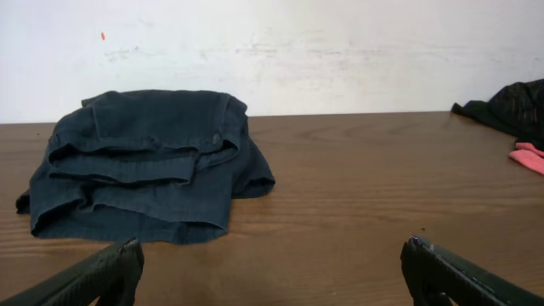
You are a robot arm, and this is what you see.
Query: gripper to the cloth @ 151,158: go left or go right?
Result: left
Query: please estimate depth for the cloth @ 151,158
Result: 363 millimetres
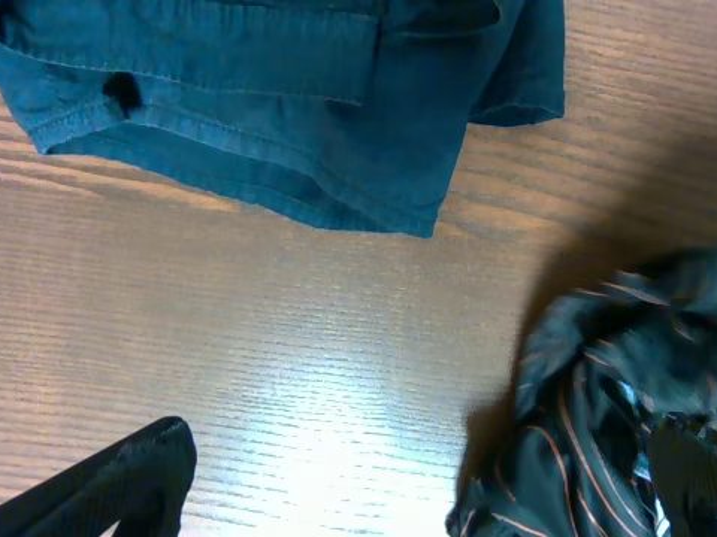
Query: gripper to the cloth @ 295,103: go left or go right?
Result: left
Query: please estimate depth for the cloth @ 295,103
Result: 245 millimetres
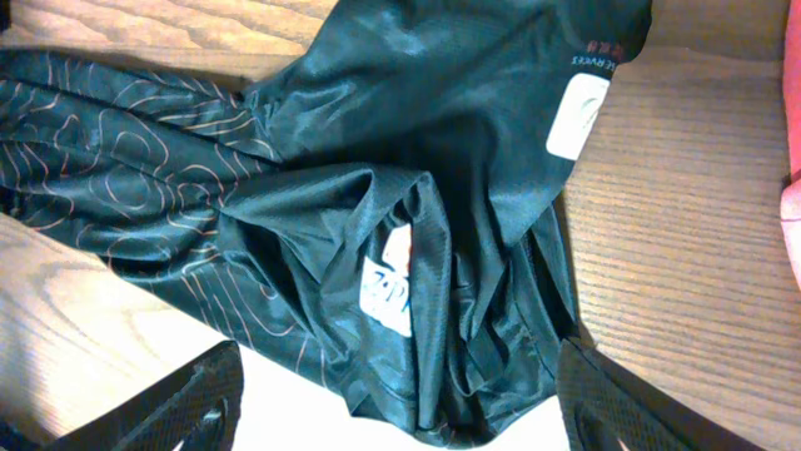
Query: gripper to the cloth @ 321,204: go left or go right?
Result: left
Query: please estimate depth for the cloth @ 321,204
Result: 217 millimetres
